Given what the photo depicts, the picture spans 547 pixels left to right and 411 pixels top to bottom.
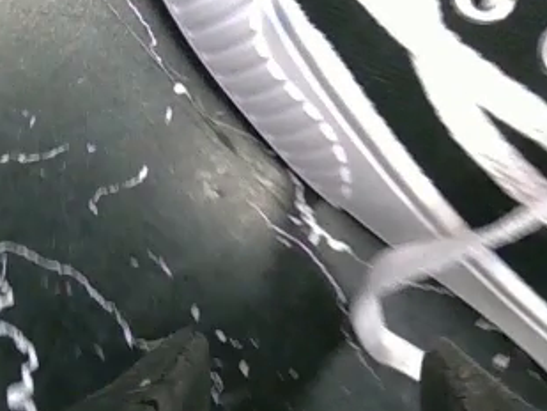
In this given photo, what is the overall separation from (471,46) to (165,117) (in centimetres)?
6.1

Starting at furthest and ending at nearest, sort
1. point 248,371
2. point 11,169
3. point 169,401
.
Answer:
1. point 248,371
2. point 11,169
3. point 169,401

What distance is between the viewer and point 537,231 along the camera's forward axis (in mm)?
123

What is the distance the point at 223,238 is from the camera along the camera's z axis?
156 millimetres

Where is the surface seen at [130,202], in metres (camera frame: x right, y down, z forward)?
(-0.027, 0.000, 0.149)

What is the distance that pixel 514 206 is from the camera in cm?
12.2

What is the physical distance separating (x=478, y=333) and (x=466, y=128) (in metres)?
0.077

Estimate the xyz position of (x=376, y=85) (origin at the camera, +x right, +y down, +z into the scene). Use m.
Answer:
(0.016, -0.018, 0.119)

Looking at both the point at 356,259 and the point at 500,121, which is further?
the point at 356,259

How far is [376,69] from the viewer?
118 millimetres

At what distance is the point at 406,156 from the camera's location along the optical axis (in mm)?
122

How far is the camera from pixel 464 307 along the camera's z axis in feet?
0.584

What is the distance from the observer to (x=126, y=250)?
0.494ft

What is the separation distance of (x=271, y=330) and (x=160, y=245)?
31 mm

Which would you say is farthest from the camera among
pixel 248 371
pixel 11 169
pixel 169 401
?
pixel 248 371

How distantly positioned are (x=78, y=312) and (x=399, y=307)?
2.75 inches

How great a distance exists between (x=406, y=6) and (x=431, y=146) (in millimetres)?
22

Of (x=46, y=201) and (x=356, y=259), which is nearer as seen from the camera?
(x=46, y=201)

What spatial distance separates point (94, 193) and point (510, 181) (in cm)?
7.6

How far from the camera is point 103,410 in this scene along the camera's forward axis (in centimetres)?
10.2

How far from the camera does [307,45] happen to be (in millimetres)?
118

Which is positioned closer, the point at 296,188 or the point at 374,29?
the point at 374,29

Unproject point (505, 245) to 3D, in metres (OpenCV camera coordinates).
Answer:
(0.039, 0.007, 0.125)
